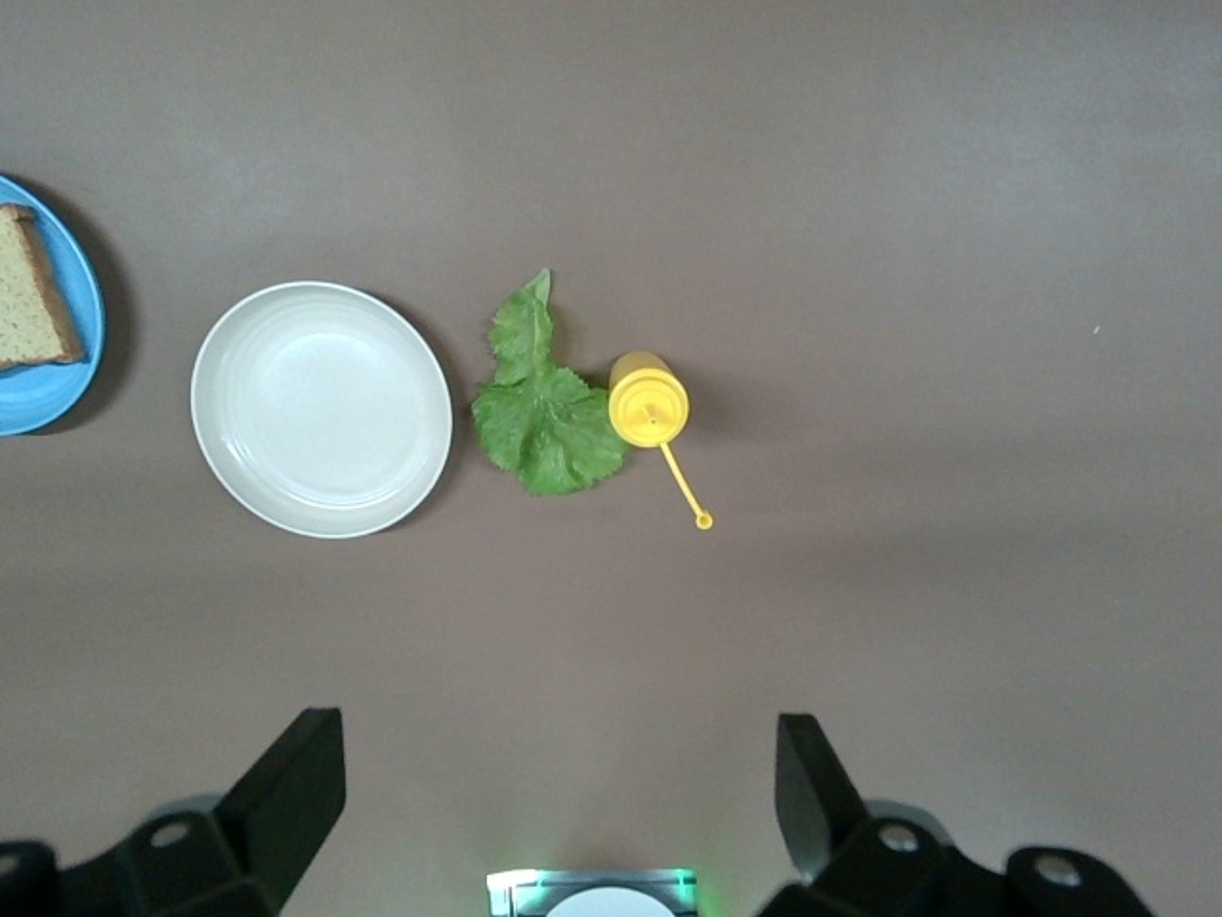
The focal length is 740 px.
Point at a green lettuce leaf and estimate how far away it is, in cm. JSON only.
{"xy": [545, 430], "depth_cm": 57.1}
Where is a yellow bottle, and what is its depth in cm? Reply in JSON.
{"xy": [646, 405], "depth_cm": 43.3}
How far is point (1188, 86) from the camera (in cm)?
52.2
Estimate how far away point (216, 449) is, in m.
0.57
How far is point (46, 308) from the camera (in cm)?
54.7
